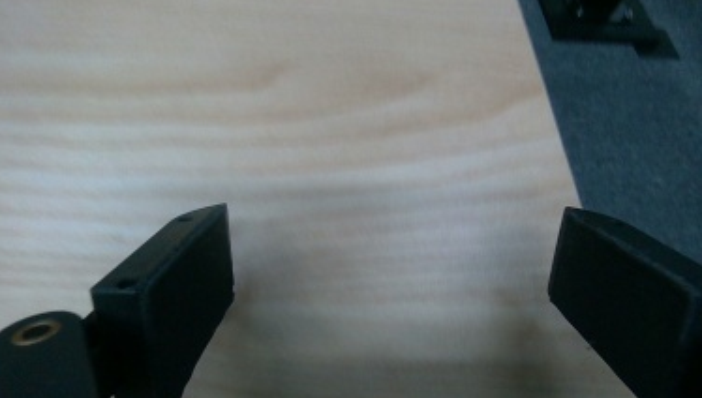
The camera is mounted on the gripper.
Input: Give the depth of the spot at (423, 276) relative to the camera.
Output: Around 10.9 cm.
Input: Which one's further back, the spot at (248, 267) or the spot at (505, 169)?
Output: Farther: the spot at (505, 169)
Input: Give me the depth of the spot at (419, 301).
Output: 10.6 cm.
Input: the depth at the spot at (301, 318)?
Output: That's 10.2 cm.
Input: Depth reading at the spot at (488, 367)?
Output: Depth: 9.9 cm.
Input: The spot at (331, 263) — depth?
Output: 11.0 cm or so.
